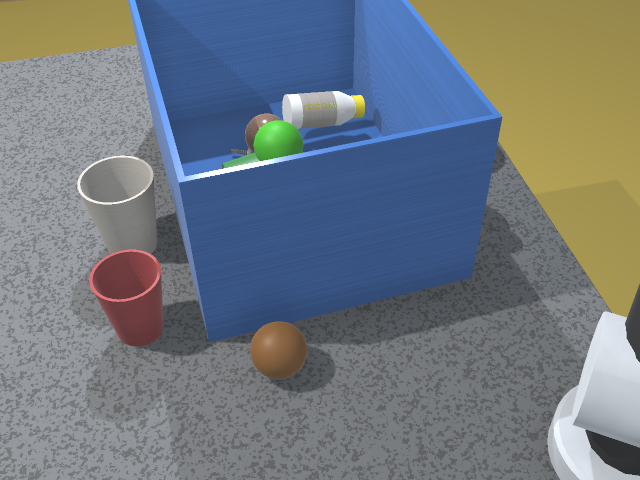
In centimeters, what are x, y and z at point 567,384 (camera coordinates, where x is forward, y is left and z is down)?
(75.0, -24.5, 14.3)

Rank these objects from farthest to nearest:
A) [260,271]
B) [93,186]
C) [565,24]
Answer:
[565,24]
[93,186]
[260,271]

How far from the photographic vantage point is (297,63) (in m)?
1.058

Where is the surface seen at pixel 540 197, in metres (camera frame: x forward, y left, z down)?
(2.194, -0.639, -0.123)

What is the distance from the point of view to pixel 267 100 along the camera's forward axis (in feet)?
3.561

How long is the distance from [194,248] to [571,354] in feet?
1.302

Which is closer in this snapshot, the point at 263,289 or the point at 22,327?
the point at 263,289

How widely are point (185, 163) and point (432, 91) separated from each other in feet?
1.148

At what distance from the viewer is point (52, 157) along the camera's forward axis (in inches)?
39.92

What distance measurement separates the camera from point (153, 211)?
0.850 meters

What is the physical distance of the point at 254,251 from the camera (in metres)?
0.720

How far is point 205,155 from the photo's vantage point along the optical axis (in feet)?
3.307

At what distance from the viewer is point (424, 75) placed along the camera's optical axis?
840 millimetres

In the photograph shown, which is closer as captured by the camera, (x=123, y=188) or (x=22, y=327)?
(x=22, y=327)

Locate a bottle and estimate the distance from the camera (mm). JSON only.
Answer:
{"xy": [321, 109], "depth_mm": 969}

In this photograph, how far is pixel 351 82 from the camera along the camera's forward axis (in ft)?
3.634

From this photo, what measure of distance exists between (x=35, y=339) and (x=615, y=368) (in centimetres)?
56.9

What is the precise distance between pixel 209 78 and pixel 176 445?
20.68 inches
